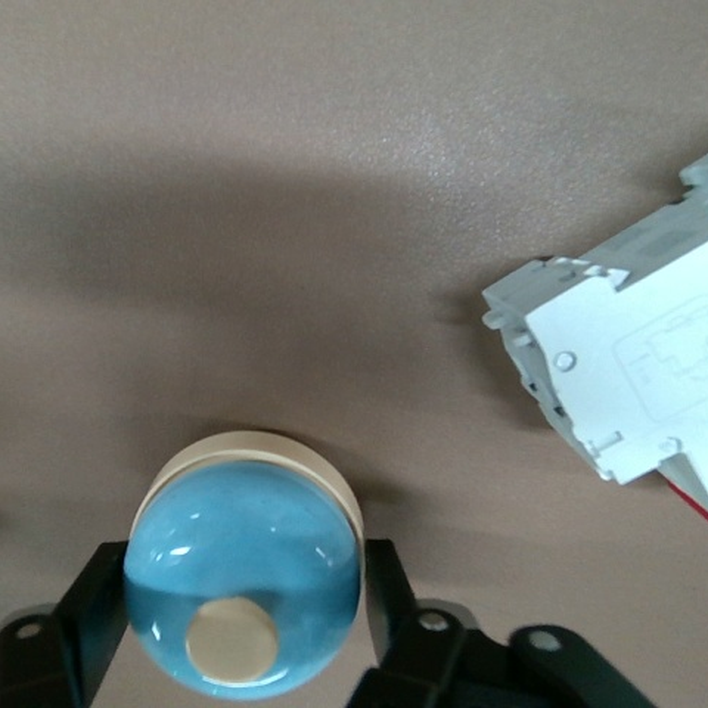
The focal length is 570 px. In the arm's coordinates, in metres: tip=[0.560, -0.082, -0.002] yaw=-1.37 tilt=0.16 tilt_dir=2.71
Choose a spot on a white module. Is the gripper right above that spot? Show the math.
White module: pixel (634, 369)
Going straight down, the gripper lands at: (245, 564)
Error right in the picture ≈ 0.083 m
Error up in the picture ≈ 0.068 m
Picture right, in the arm's axes = (cos(yaw), sin(yaw)) = (cos(-1.37), sin(-1.37)) = (0.199, -0.980)
Picture up, in the arm's axes = (-sin(yaw), cos(yaw)) = (0.980, 0.199)
Move = error right · picture right + error up · picture up = 0.083 · (0.199, -0.980) + 0.068 · (0.980, 0.199) = (0.083, -0.068) m
Goal = tip + move = (0.560, -0.082) + (0.083, -0.068) = (0.643, -0.150) m
Length of the move = √(0.083² + (-0.068)²) = 0.107 m
Lined up (within 0.02 m)? 0.107 ≥ 0.02, so no
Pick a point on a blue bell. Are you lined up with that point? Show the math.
Blue bell: pixel (236, 531)
Going straight down, the gripper lands at: (245, 564)
Error right in the picture ≈ 0.003 m
Error up in the picture ≈ 0.029 m
Picture right, in the arm's axes = (cos(yaw), sin(yaw)) = (cos(-1.37), sin(-1.37)) = (0.199, -0.980)
Picture up, in the arm's axes = (-sin(yaw), cos(yaw)) = (0.980, 0.199)
Move = error right · picture right + error up · picture up = 0.003 · (0.199, -0.980) + 0.029 · (0.980, 0.199) = (0.029, 0.003) m
Goal = tip + move = (0.560, -0.082) + (0.029, 0.003) = (0.589, -0.079) m
Length of the move = √(0.029² + 0.003²) = 0.029 m
Lined up (within 0.02 m)? 0.029 ≥ 0.02, so no
